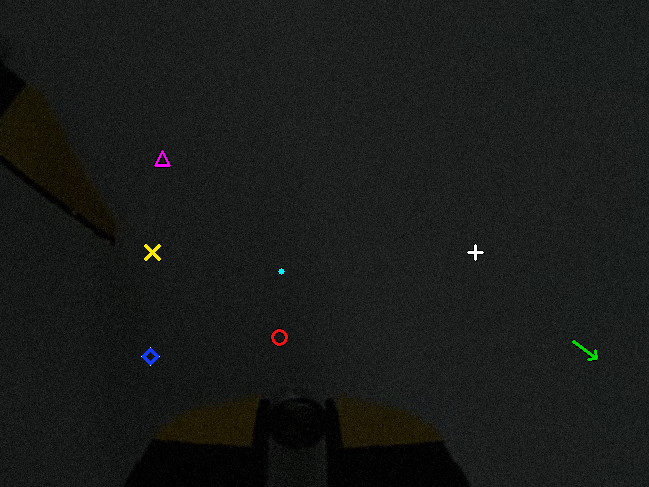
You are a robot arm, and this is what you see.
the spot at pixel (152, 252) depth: 17.6cm
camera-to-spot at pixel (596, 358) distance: 18.2cm
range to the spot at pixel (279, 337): 17.2cm
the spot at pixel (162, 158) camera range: 18.8cm
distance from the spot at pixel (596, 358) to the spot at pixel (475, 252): 8.3cm
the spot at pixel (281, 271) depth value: 18.0cm
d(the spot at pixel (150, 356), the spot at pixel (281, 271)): 6.3cm
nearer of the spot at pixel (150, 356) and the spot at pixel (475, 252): the spot at pixel (150, 356)
